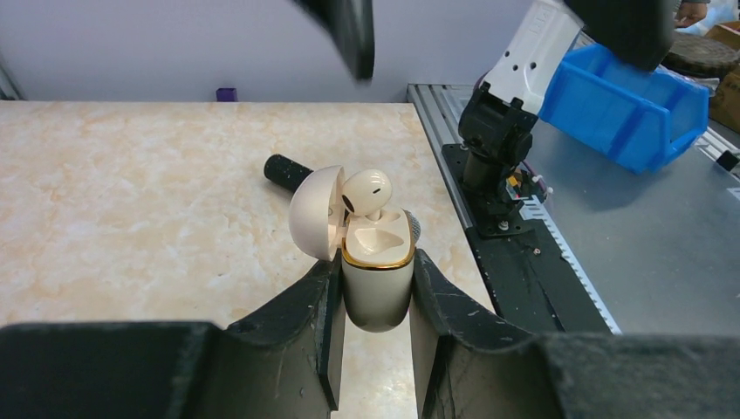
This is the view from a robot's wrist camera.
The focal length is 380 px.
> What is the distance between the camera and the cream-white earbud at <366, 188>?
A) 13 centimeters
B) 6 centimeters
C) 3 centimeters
A)
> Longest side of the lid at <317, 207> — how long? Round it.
3 centimeters
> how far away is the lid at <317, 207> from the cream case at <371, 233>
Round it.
2 centimeters
